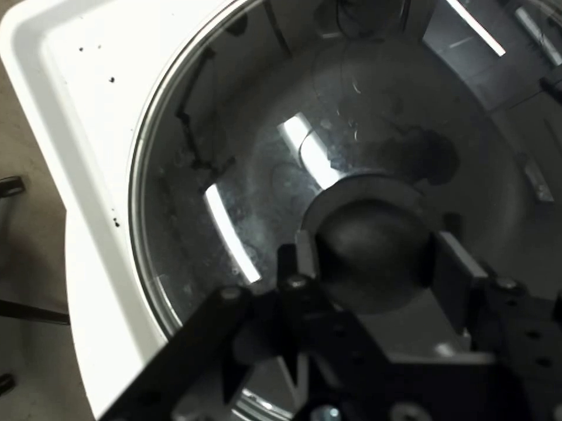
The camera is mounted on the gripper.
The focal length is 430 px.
closer to camera: the dark round knob at column 374, row 233 or pixel column 142, row 389? pixel column 142, row 389
Determine the distance from the dark round knob at column 374, row 233 to pixel column 50, row 28. Use centimetres. 32.3 centimeters
What depth does the camera see pixel column 50, row 28 at? Use centimetres. 34.5 centimeters
